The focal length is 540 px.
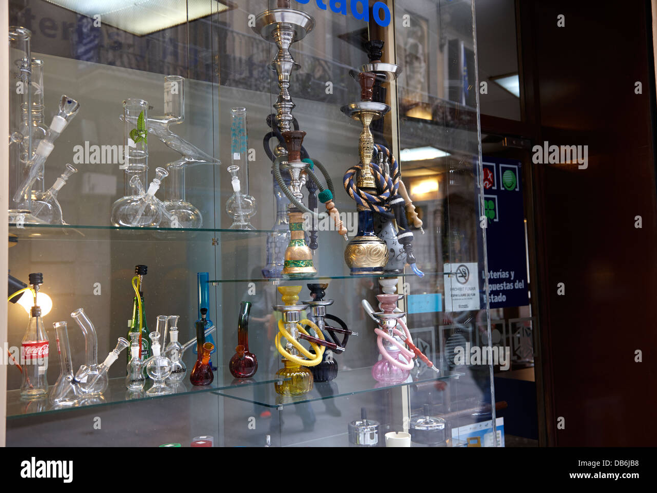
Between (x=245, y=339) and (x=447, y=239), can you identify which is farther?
(x=447, y=239)

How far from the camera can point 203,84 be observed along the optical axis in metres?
2.03

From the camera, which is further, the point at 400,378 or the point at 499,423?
the point at 499,423

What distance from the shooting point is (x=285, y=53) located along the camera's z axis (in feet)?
6.51

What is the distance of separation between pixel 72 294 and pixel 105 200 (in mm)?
322

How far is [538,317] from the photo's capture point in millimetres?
3376

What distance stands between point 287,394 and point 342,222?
0.71 metres

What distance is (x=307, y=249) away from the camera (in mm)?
1946

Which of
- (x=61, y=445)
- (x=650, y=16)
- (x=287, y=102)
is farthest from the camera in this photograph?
(x=650, y=16)

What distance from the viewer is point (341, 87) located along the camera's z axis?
2.28 metres

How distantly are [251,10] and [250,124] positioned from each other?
45 centimetres

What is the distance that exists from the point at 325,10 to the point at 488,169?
4.96 ft

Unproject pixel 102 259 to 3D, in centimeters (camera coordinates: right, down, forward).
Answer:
(-75, 4, 180)

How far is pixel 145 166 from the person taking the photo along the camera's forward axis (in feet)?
5.71

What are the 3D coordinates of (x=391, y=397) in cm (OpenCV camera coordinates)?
(26, 62, 224)

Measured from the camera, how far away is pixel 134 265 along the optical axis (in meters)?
1.87

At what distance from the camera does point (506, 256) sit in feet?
10.9

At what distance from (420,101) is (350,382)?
4.07 ft

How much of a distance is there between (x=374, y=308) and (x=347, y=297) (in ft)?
0.40

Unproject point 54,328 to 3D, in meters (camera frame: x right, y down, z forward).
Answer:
(-0.83, 0.25, 1.64)

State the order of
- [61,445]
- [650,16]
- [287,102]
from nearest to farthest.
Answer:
[61,445] → [287,102] → [650,16]

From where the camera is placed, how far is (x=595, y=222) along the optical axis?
3.24 meters

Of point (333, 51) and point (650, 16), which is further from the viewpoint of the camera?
point (650, 16)
